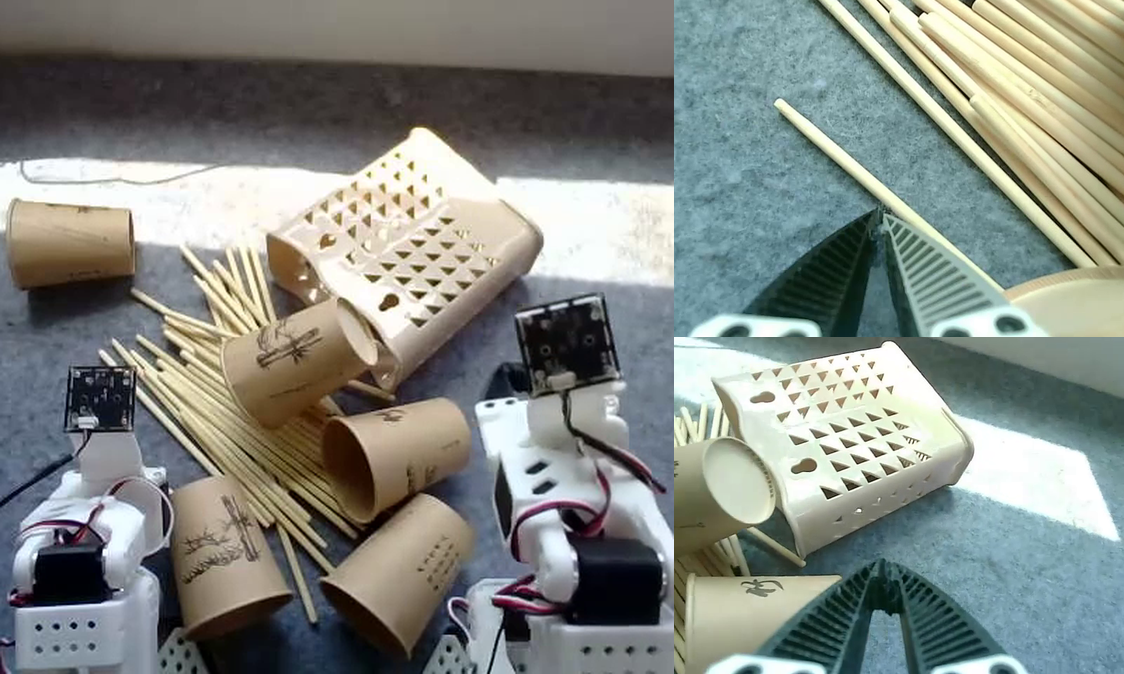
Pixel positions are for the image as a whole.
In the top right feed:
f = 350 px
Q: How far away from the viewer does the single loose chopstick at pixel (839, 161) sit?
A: 0.136 m
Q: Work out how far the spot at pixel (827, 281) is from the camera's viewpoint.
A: 0.094 m
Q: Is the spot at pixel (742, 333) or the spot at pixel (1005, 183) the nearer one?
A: the spot at pixel (742, 333)
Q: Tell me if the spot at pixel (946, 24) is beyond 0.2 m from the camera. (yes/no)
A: no
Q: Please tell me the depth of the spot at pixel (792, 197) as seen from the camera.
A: 0.139 m
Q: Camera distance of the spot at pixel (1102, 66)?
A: 0.132 m
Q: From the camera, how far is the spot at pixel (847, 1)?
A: 0.145 m
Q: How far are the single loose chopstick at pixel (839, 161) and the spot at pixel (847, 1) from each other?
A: 0.068 m
